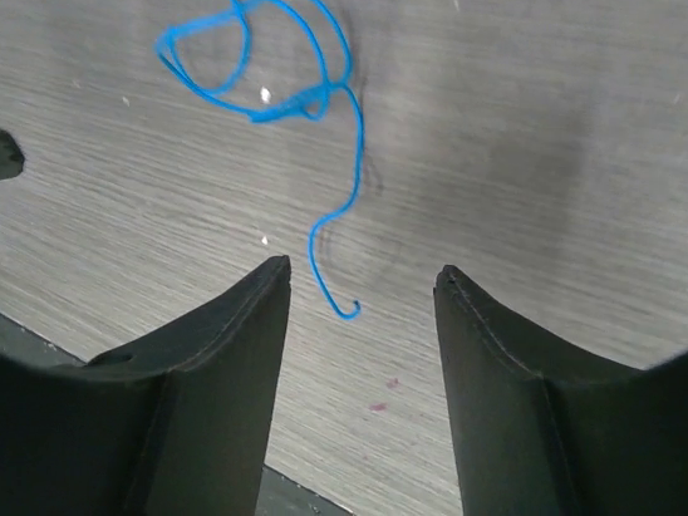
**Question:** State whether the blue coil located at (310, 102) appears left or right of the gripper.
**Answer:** Left, that's it.

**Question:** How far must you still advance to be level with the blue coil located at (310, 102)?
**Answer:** 7.0 centimetres in the pointing direction.

